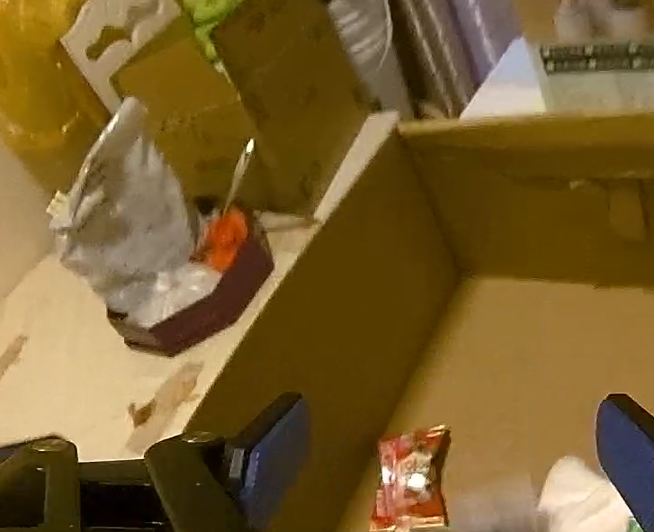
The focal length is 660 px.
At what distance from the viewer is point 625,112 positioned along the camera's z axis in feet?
1.024

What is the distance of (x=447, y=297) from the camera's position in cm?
45.5

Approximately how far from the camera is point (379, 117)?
1.477 meters

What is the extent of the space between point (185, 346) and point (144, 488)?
0.995m

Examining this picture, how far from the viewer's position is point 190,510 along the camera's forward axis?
79 mm

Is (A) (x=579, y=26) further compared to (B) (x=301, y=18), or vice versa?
(B) (x=301, y=18)

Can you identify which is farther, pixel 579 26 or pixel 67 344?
pixel 67 344

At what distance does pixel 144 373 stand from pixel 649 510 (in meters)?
1.047

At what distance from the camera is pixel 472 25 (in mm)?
1594

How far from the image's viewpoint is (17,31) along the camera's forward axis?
1278 millimetres

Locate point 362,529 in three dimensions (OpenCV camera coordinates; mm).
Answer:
(16, 147, 358)

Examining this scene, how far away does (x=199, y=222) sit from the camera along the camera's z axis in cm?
120.0

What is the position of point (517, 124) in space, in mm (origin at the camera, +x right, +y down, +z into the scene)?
(103, -78, 353)

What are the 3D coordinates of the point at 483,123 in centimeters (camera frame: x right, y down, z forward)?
(8.7, -8.0, 36.6)

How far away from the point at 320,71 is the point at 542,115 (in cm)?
105.2

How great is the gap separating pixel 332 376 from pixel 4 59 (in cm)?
128.3

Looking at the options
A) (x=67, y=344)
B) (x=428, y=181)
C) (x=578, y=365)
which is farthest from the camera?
(x=67, y=344)

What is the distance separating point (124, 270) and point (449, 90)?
3.306 feet

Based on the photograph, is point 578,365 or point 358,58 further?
point 358,58

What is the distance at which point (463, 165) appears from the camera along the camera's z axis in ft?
1.299

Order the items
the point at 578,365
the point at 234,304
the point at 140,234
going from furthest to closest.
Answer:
the point at 140,234
the point at 234,304
the point at 578,365

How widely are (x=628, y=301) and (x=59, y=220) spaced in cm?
93.3

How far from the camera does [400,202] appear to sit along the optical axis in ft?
1.343
